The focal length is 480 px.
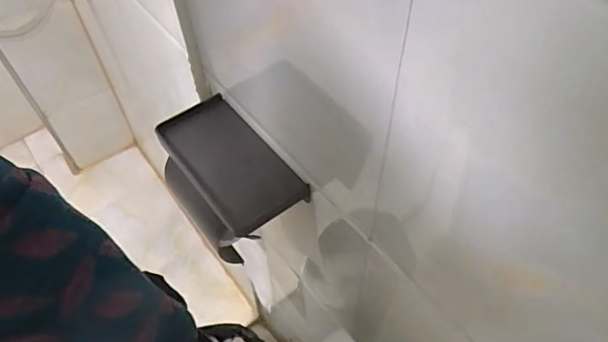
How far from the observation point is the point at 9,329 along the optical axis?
274mm

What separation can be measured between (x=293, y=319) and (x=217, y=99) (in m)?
0.702

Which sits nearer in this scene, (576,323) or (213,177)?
(576,323)

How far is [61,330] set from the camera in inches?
11.36

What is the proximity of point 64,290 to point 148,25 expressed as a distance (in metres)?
0.442

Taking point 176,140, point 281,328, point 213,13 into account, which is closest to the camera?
point 213,13

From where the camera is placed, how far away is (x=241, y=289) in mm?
1188

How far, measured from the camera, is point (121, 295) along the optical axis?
308 mm

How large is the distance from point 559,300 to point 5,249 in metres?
0.305

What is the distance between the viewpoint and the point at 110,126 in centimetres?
130.6

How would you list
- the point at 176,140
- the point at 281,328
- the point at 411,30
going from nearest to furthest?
1. the point at 411,30
2. the point at 176,140
3. the point at 281,328

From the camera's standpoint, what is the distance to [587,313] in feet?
0.886

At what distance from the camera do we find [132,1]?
24.88 inches

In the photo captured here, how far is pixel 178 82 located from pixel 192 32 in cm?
16.8

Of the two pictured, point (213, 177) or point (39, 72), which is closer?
point (213, 177)

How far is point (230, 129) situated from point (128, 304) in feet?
0.807

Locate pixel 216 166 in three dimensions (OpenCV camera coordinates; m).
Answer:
(-0.088, -0.004, 0.490)

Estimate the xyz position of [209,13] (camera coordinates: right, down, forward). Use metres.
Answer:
(-0.089, -0.148, 0.455)

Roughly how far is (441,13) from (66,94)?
117.4 centimetres

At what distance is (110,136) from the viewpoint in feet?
4.350

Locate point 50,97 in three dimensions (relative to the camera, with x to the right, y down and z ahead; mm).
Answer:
(-627, -182, 1191)

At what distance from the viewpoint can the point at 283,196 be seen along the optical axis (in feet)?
1.557

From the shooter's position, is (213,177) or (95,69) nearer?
(213,177)
